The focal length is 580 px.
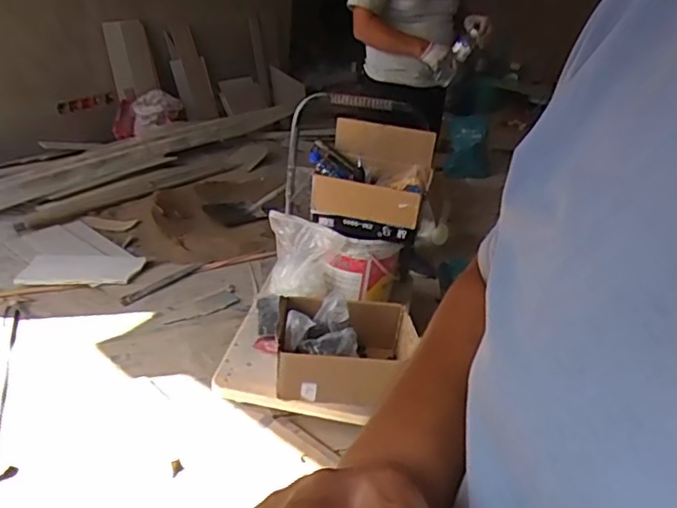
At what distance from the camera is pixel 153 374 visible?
6.232 ft

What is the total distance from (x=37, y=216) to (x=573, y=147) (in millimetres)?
2757

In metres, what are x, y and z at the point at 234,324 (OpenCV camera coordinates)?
(-0.398, 0.268, 2.193)

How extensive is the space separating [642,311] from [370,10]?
2.058 m

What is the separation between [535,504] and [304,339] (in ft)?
4.769

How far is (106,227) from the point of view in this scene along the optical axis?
2.604m

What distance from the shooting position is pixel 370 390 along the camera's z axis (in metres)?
1.536

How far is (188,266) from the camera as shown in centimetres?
245.9

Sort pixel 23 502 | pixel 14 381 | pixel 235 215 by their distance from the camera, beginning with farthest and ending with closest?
pixel 235 215, pixel 14 381, pixel 23 502

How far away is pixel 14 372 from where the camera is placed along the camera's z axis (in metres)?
1.836

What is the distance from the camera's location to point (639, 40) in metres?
0.226

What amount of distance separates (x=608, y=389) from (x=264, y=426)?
167.4 centimetres

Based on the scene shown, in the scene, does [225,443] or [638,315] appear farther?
[225,443]

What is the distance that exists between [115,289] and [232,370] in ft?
2.684

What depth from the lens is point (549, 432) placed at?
188 mm

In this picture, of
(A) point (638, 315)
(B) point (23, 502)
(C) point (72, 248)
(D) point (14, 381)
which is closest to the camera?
(A) point (638, 315)

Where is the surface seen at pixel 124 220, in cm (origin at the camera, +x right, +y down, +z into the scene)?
(-98.6, -15.5, 264.4)

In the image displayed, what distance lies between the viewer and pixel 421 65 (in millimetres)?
2071

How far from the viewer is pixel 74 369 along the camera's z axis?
1862mm

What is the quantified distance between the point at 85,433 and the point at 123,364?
0.960ft

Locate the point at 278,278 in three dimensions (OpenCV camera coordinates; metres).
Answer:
(-0.204, 0.082, 1.963)

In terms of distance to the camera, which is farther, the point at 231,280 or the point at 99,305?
the point at 231,280

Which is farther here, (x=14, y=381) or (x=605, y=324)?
(x=14, y=381)
